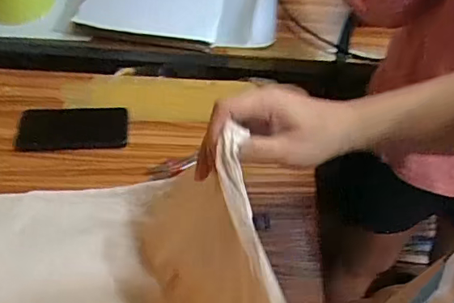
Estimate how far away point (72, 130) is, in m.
0.745
